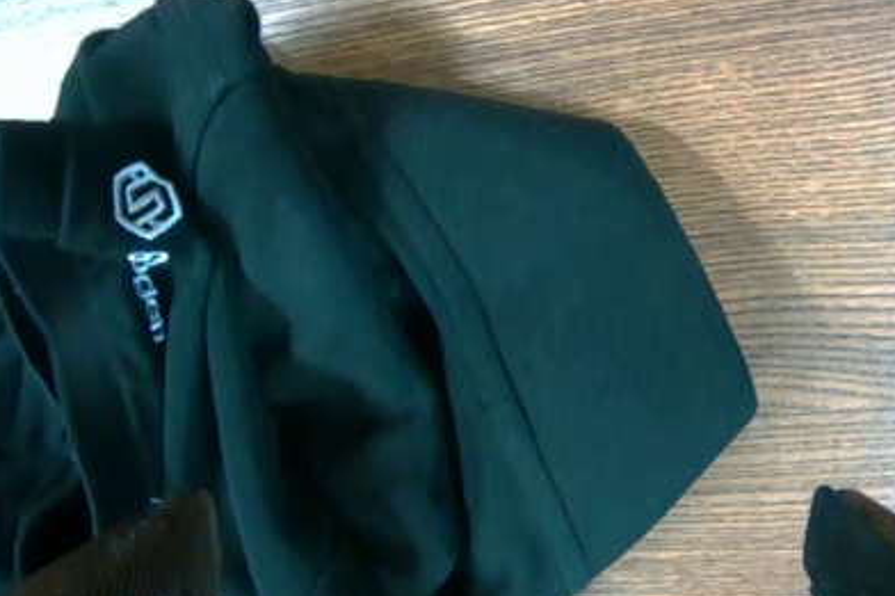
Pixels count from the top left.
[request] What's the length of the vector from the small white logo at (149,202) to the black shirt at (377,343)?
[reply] 68 millimeters
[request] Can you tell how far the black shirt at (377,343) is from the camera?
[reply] 190 millimeters
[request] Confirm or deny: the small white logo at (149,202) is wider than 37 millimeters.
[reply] no
